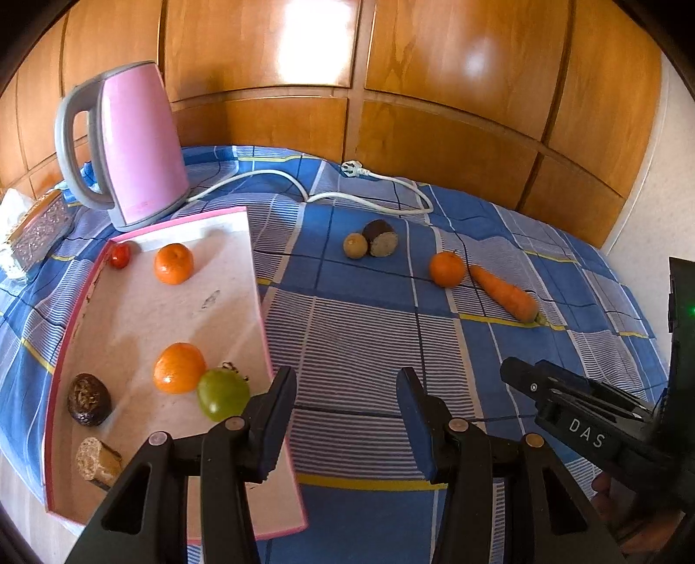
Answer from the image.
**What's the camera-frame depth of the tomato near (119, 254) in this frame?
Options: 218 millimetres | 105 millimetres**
218 millimetres

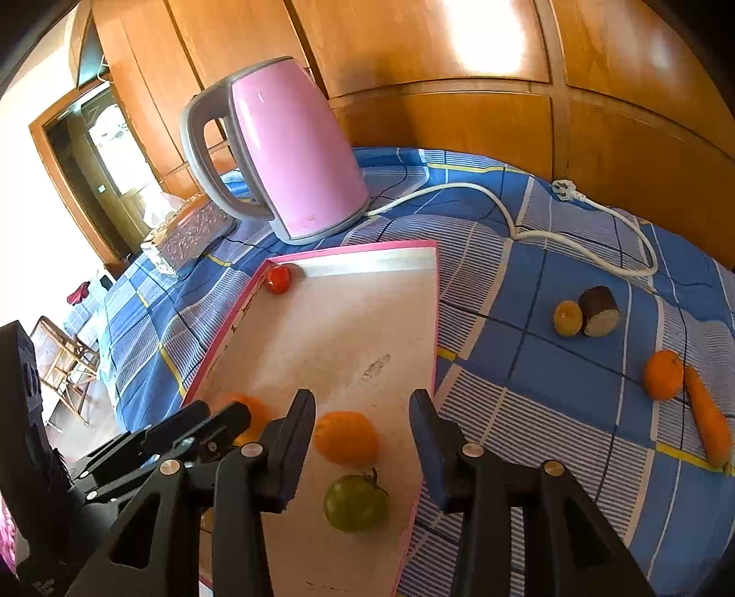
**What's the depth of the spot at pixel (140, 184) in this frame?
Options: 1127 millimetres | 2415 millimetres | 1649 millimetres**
2415 millimetres

